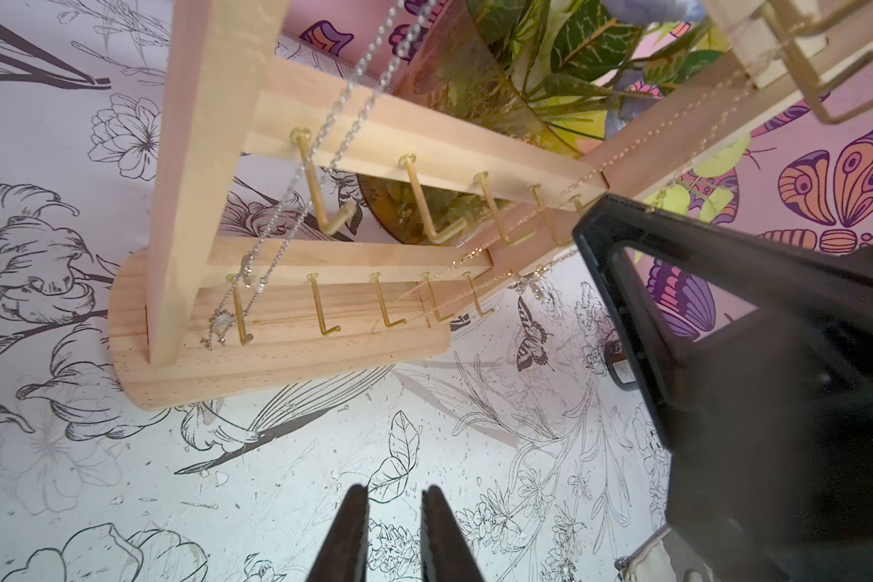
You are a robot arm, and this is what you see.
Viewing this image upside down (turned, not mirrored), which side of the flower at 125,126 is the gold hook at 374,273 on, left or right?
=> left
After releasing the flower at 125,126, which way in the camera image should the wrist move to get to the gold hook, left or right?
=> right
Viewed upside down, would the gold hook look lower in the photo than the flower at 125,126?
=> no
